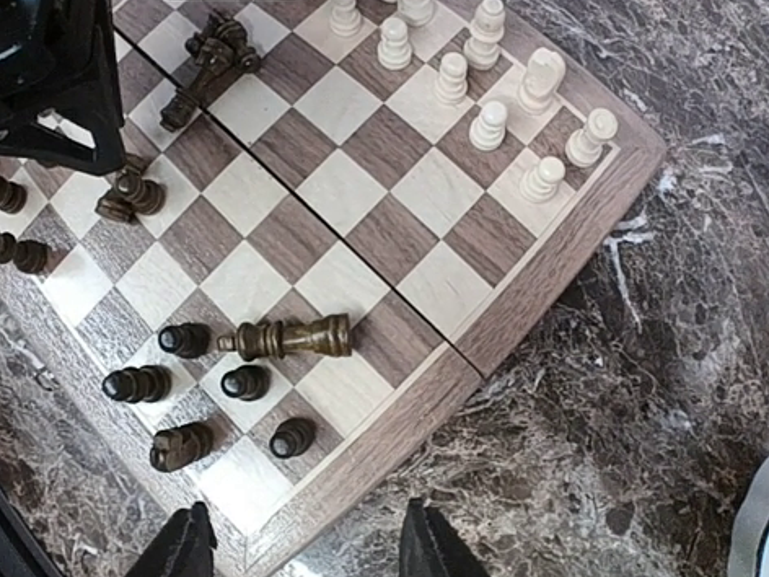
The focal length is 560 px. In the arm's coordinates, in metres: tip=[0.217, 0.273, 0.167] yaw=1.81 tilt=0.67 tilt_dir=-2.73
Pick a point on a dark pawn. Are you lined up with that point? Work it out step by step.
Dark pawn: pixel (295, 436)
Going straight down, the gripper lands at: (349, 443)
Error right in the picture ≈ -0.020 m
Error up in the picture ≈ 0.005 m
Picture right, in the arm's axes = (cos(yaw), sin(yaw)) = (cos(1.81), sin(1.81)) = (-0.237, 0.972)
Picture up, in the arm's axes = (-sin(yaw), cos(yaw)) = (-0.972, -0.237)
Move = error right × picture right + error up × picture up = -0.020 × (-0.237, 0.972) + 0.005 × (-0.972, -0.237) = (0.000, -0.021) m
Goal = tip + move = (0.217, 0.273) + (0.000, -0.021) = (0.217, 0.252) m
Length of the move = √(0.000² + (-0.021)²) = 0.021 m
Lined up (within 0.02 m)? 0.021 ≥ 0.02, so no
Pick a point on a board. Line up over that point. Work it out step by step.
Board: pixel (331, 191)
Going straight down, the gripper lands at: (349, 443)
Error right in the picture ≈ -0.007 m
Error up in the picture ≈ 0.108 m
Picture right, in the arm's axes = (cos(yaw), sin(yaw)) = (cos(1.81), sin(1.81)) = (-0.237, 0.972)
Picture up, in the arm's axes = (-sin(yaw), cos(yaw)) = (-0.972, -0.237)
Move = error right × picture right + error up × picture up = -0.007 × (-0.237, 0.972) + 0.108 × (-0.972, -0.237) = (-0.103, -0.032) m
Goal = tip + move = (0.217, 0.273) + (-0.103, -0.032) = (0.114, 0.241) m
Length of the move = √((-0.103)² + (-0.032)²) = 0.108 m
Lined up before moving (within 0.02 m)? 0.108 ≥ 0.02, so no
